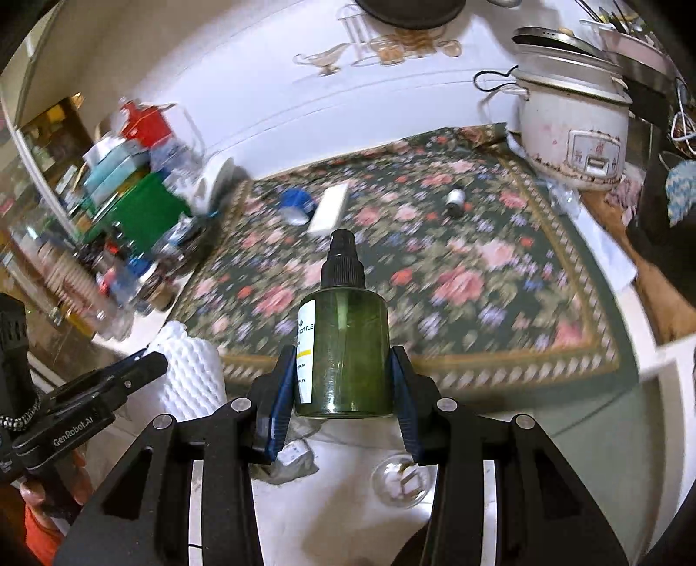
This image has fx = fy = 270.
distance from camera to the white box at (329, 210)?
Roughly 48.5cm from the viewpoint.
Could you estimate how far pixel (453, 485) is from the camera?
It's roughly 4.4cm from the lens.
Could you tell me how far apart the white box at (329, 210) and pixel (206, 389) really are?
It comes to 39.6cm.
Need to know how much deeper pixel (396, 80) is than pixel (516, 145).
6.4cm.
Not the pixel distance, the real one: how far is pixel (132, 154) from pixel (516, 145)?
Looks like 90.8cm.
